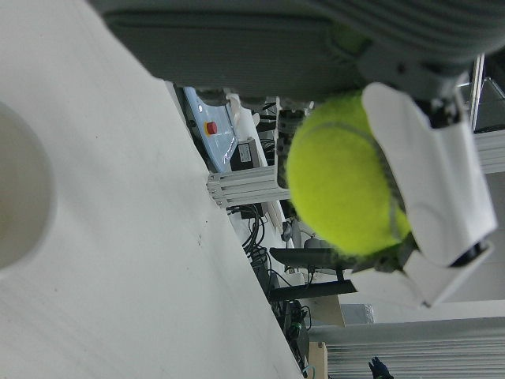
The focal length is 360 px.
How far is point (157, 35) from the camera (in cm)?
8.4
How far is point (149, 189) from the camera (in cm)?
48.5
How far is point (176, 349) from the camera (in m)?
0.496
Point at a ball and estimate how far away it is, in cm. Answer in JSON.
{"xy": [342, 197], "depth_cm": 11.1}
